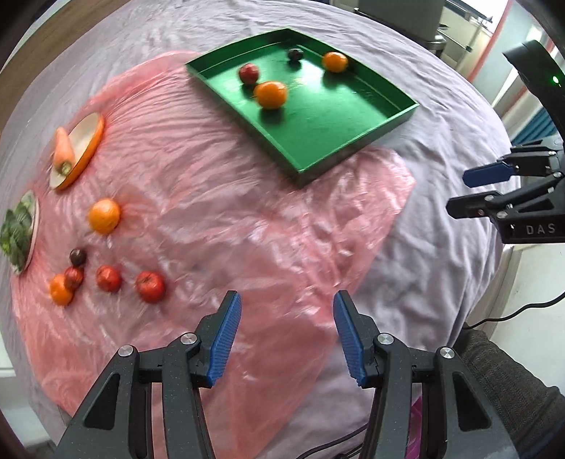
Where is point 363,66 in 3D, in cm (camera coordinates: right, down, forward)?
(12.4, -25.6, 26.0)

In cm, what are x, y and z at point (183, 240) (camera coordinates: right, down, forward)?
(-10.0, 1.1, 20.7)

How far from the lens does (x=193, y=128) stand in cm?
25.1

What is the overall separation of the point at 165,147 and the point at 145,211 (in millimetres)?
88

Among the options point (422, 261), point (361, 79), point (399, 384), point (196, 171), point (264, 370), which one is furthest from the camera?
point (361, 79)

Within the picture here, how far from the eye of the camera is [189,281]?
20.0cm

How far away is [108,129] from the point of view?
27.7cm

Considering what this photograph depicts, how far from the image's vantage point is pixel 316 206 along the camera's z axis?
21.7 centimetres

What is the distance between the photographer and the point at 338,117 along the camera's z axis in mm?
257

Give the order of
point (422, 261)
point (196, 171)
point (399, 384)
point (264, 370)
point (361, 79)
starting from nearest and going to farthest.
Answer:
point (399, 384) → point (264, 370) → point (422, 261) → point (196, 171) → point (361, 79)

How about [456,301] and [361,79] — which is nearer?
[456,301]

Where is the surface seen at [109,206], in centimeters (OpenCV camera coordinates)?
(-20.9, -3.0, 20.7)

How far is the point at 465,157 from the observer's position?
23.0cm

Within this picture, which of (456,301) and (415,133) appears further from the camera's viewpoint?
(415,133)

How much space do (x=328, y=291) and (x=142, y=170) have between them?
26.0 cm

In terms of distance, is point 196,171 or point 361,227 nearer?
point 361,227

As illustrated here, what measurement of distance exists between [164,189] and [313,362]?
238mm

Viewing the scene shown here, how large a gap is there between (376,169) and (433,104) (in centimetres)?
21.0

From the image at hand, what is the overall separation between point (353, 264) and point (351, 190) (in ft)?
0.254

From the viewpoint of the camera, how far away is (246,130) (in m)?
0.242

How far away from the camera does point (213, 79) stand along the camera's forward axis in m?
0.289

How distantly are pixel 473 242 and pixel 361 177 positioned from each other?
0.164m

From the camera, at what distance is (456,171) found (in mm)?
227
